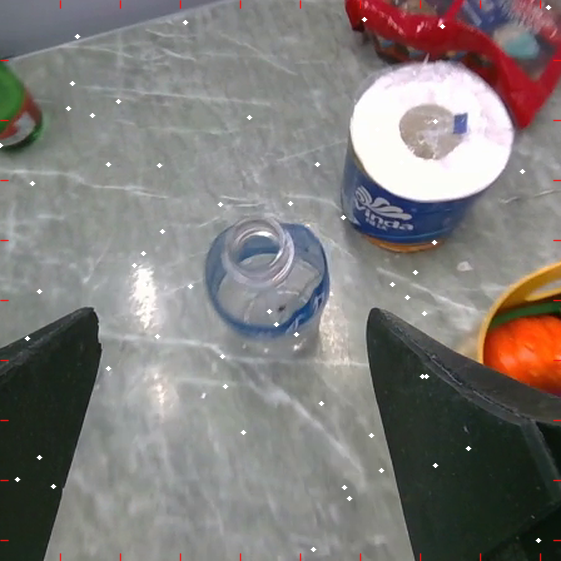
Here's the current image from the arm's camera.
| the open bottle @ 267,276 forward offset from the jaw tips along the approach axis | 53 millimeters |
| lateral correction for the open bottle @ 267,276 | Right |
